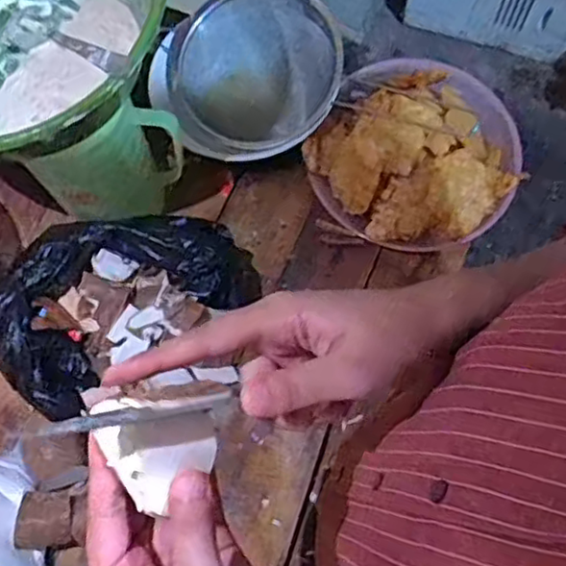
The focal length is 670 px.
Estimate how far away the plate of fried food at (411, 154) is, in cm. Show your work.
Endpoints: (302, 152), (521, 152)
Real size ≈ 22.4 cm
Apparent size = 521 − 302 = 219 px
Distance from the camera = focal length × real size / apparent size = 670 × 22.4 / 219 = 68.5 cm
